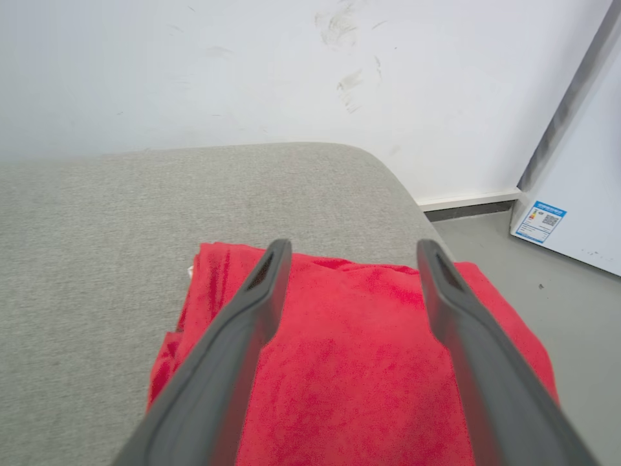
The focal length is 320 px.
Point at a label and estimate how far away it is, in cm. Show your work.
Pixel: (544, 217)
Edge pixels: (529, 238), (552, 205)
Size in pixels = √((552 − 529)² + (238 − 205)²) = 40 px
True size ≈ 10.5 cm
Depth = focal length × true size ÷ size in pixels = 320 × 10.5 ÷ 40 = 84.0 cm
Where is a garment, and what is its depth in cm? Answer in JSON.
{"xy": [354, 405], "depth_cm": 14.6}
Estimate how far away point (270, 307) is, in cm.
8.4
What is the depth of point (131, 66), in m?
0.44
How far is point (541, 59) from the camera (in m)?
0.62
